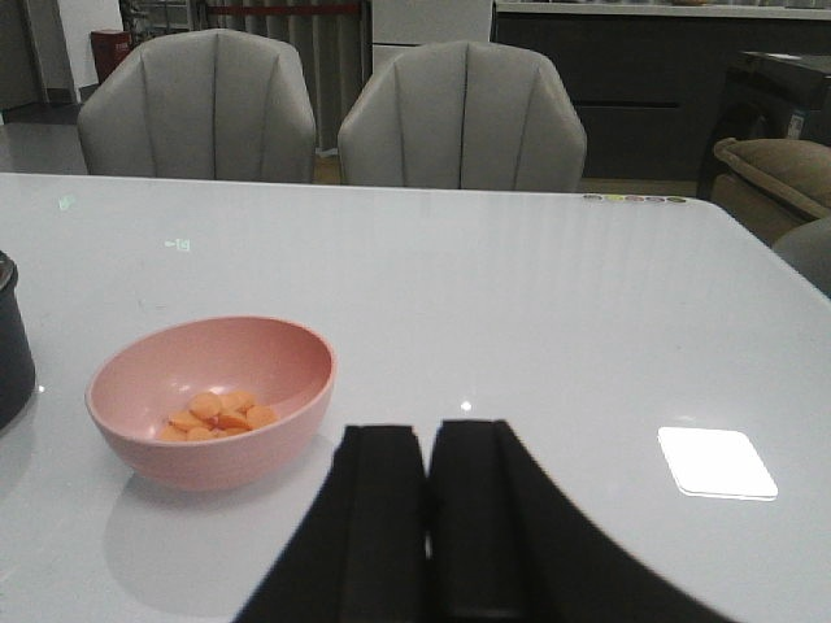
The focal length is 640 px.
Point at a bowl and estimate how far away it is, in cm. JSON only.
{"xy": [273, 357], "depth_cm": 42.1}
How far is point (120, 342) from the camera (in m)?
0.504
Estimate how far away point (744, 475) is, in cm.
38.3
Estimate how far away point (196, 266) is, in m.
0.645
